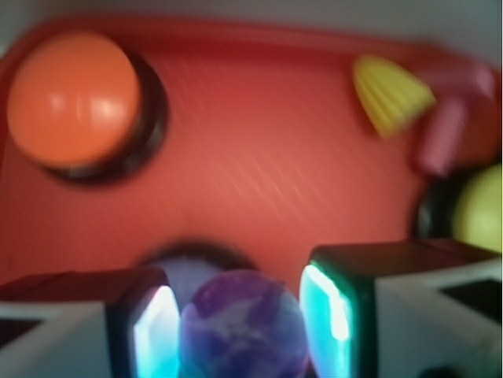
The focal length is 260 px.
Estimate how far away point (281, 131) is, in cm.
15.2
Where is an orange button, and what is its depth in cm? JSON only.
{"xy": [74, 100], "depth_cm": 11.6}
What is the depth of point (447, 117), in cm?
13.3
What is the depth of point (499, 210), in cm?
11.6
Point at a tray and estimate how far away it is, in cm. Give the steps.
Position in the image: (273, 167)
Edges: (220, 243), (229, 24)
Span in the image = sqrt((229 - 220)^2 + (243 - 24)^2) = 219 px
True span: about 12.4 cm
Distance from the camera = focal length * true span / span in the image = 260 * 12.4 / 219 = 14.7 cm
